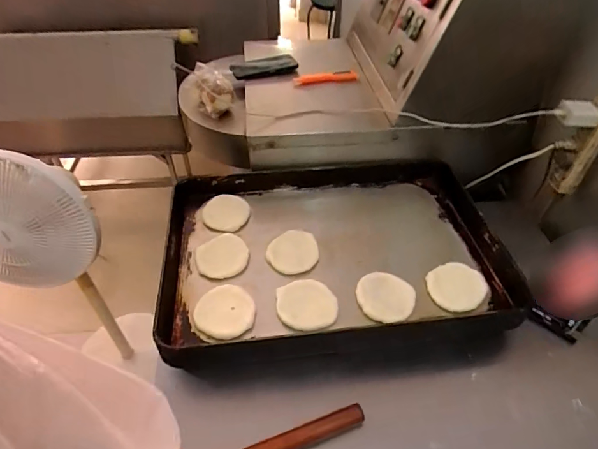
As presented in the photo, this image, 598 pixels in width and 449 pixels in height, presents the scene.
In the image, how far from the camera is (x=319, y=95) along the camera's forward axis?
99.6 cm

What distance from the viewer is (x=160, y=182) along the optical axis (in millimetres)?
1851

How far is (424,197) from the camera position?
2.977 feet

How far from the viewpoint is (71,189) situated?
832 mm

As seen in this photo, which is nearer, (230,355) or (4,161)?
(230,355)

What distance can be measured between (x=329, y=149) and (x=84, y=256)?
0.592 meters

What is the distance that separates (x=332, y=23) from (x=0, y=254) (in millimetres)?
1766

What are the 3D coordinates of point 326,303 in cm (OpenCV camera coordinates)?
(4.6, 13.5, 68.4)

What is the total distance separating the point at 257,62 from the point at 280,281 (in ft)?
2.099

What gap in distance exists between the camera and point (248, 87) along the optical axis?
3.291ft

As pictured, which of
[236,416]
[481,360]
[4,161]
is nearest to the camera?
[236,416]

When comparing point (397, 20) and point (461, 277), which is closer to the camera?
point (461, 277)

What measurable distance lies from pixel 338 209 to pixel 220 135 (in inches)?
12.15

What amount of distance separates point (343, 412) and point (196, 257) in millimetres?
368

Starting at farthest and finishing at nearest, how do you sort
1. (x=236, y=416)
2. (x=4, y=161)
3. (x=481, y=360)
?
1. (x=4, y=161)
2. (x=481, y=360)
3. (x=236, y=416)

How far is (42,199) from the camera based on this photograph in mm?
813

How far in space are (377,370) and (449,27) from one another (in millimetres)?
619

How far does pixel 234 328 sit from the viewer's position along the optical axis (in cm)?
64.1

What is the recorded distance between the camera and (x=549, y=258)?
2.238 feet

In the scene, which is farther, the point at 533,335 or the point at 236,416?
the point at 533,335

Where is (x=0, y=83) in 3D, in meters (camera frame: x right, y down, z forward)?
(-0.981, -0.462, 1.323)

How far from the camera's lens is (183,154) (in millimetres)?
1508

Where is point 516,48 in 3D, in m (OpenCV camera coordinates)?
(0.458, -0.371, 0.850)
